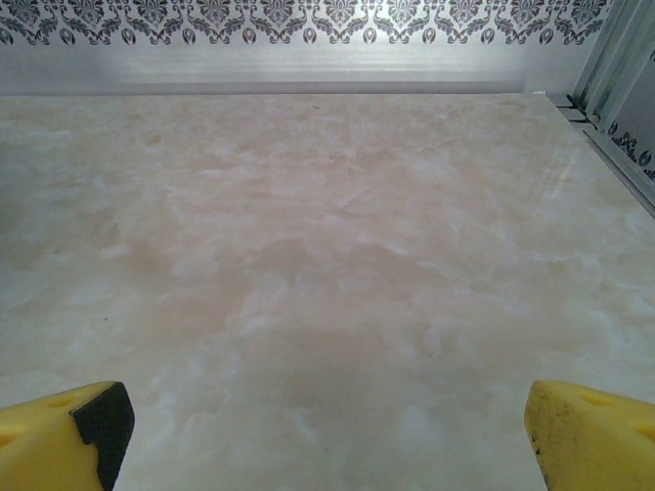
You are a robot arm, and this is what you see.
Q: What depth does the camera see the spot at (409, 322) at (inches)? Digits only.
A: 8
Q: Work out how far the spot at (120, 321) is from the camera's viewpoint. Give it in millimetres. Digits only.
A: 212
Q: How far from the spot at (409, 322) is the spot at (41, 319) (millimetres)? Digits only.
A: 197
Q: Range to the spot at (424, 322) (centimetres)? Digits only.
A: 21
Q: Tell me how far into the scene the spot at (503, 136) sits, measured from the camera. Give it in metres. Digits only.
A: 0.35
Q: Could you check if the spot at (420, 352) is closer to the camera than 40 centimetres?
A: Yes.
